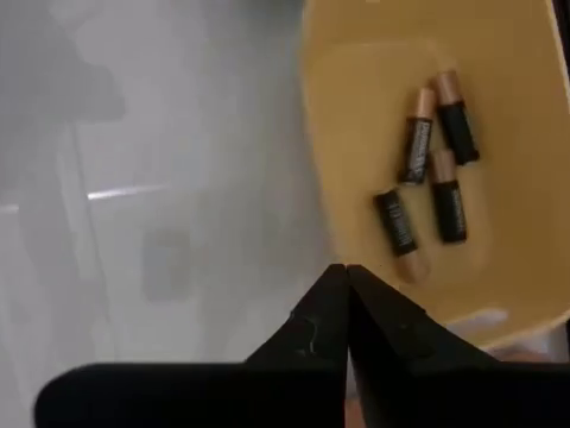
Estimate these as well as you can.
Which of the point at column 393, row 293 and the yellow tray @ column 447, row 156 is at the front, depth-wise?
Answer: The point at column 393, row 293.
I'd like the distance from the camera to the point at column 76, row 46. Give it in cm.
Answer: ~19cm.
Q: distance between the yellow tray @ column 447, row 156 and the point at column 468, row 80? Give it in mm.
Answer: ~39mm.
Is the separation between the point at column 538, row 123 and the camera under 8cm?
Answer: Nope.
